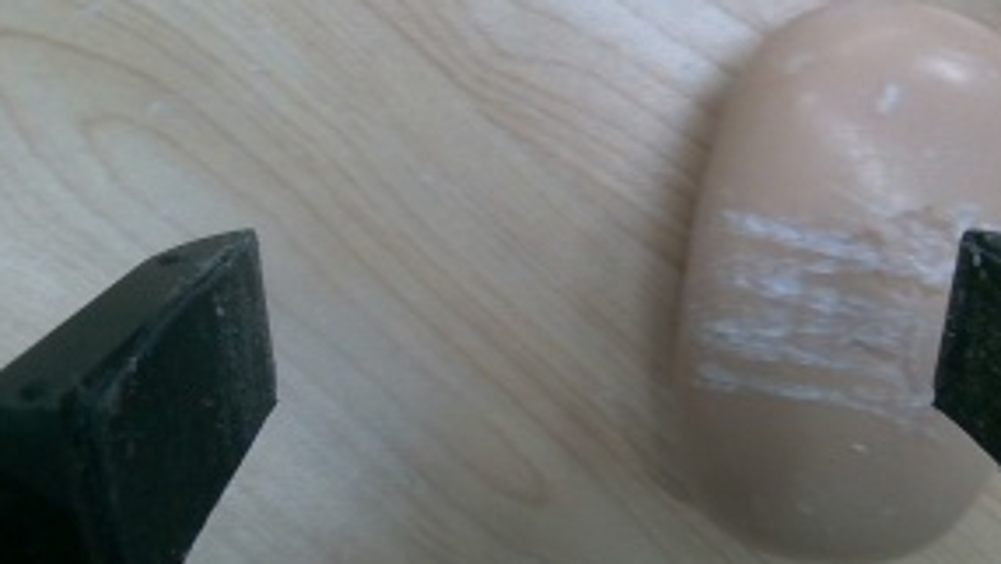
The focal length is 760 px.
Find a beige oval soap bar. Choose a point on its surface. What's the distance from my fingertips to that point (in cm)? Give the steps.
Where the fingertips would meet: pixel (621, 299), depth: about 11.2 cm
Beige oval soap bar: pixel (887, 131), depth: about 11.6 cm
Forward = object depth - fingertip depth = 11.6 - 11.2 = 0.4 cm
Right of the fingertips: about 4.1 cm
Down from the fingertips: about -2.5 cm
Straight-line distance = sqrt(forward^2 + right^2 + down^2) = sqrt(0.4^2 + 4.1^2 + (-2.5)^2) = 4.8 cm
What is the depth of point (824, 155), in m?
0.12
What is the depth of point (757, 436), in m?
0.12
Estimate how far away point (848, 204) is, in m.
0.12
